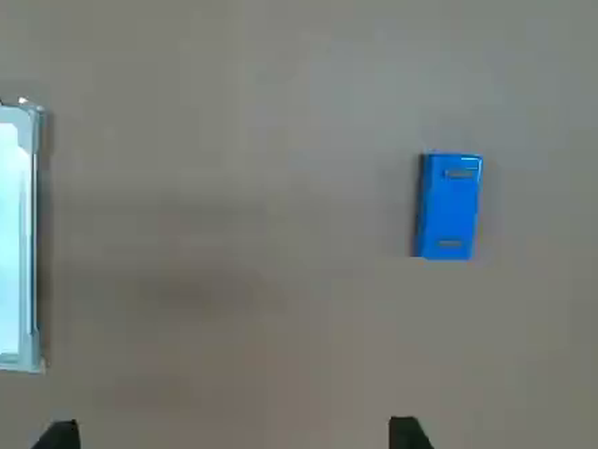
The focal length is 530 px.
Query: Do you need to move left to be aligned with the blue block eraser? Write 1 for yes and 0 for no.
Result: 0
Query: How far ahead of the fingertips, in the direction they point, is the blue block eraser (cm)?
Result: 38.1 centimetres.
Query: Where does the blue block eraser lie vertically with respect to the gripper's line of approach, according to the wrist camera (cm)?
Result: Approximately 7.4 centimetres up.
